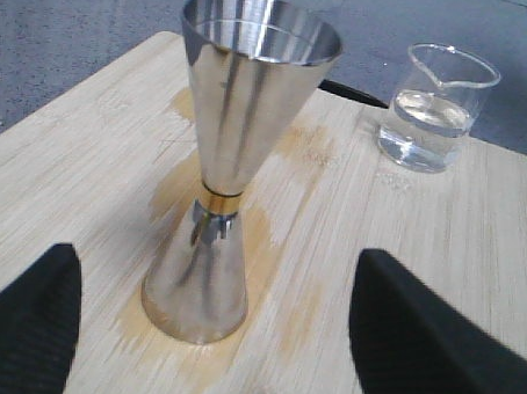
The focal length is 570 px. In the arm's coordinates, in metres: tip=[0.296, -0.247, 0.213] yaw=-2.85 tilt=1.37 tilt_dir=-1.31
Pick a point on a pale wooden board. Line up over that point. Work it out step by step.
Pale wooden board: at (95, 174)
Where the gripper would land: below the picture
Offset right in the picture ≈ -0.045 m
Offset up in the picture ≈ 0.136 m
Picture right, in the arm's axes = (cos(yaw), sin(yaw)) = (cos(-2.85), sin(-2.85)) = (-0.958, -0.287)
Picture up, in the arm's axes = (-sin(yaw), cos(yaw)) = (0.287, -0.958)
Move = offset right × picture right + offset up × picture up = -0.045 × (-0.958, -0.287) + 0.136 × (0.287, -0.958) = (0.082, -0.117) m
Target = tip + move = (0.296, -0.247) + (0.082, -0.117) = (0.378, -0.364) m
Length of the move = √(0.082² + (-0.117)²) = 0.143 m
Lined up before the move (within 0.02 m)? 0.143 ≥ 0.02, so no
